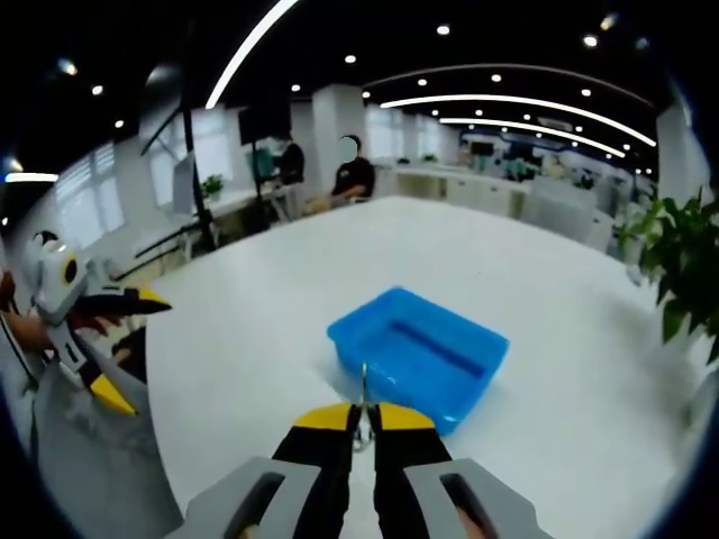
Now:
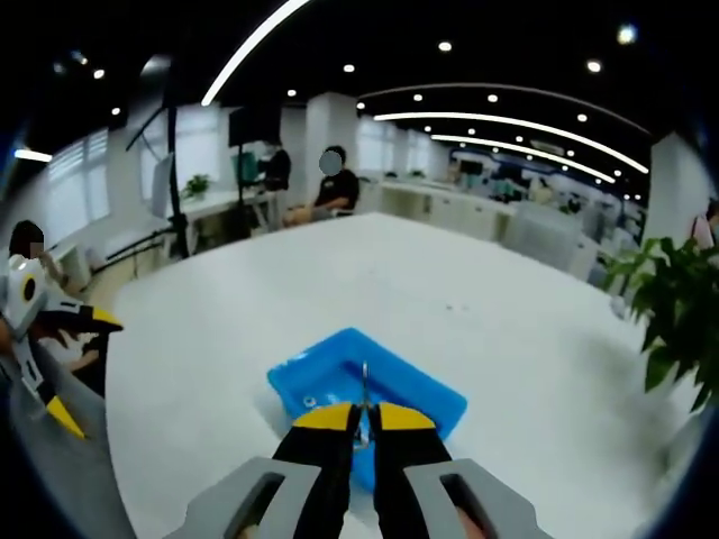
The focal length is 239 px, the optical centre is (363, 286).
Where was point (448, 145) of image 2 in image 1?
[457, 127]
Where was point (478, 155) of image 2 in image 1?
[487, 136]
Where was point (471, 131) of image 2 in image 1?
[478, 113]
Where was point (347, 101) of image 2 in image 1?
[352, 91]
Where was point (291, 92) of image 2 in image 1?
[295, 87]
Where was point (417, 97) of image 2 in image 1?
[421, 82]
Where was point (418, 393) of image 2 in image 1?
[463, 341]
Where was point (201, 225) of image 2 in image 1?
[220, 224]
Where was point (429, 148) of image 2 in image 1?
[439, 132]
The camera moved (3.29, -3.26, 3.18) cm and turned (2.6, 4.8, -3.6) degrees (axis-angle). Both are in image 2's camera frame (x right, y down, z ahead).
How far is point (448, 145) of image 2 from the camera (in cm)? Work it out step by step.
Match in image 1: (457, 127)
Lens distortion: too large to triangulate
Depth ~ 475.0 cm
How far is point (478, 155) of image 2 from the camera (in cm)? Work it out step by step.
Match in image 1: (487, 136)
Lens distortion: too large to triangulate
Depth ~ 423.1 cm
